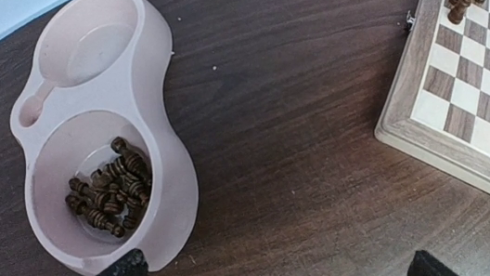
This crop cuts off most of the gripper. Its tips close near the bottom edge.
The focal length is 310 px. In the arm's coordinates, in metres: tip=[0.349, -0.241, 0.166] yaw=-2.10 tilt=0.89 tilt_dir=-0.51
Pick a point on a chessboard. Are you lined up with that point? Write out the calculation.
Chessboard: at (474, 106)
Spot straight below the gripper: (282, 263)
Error right in the image: about 0.184 m
Error up in the image: about 0.126 m
Image right, in the arm's axes = (cos(yaw), sin(yaw)) = (cos(-2.10), sin(-2.10)) = (-0.505, -0.863)
Image up, in the arm's axes = (-sin(yaw), cos(yaw)) = (0.863, -0.505)
Move = error right * image right + error up * image up = 0.184 * (-0.505, -0.863) + 0.126 * (0.863, -0.505) = (0.016, -0.222) m
Goal = tip + move = (0.349, -0.241) + (0.016, -0.222) = (0.365, -0.463) m
Distance to move = sqrt(0.016^2 + (-0.222)^2) = 0.223 m
Lined up (within 0.02 m)? 0.223 >= 0.02, so no
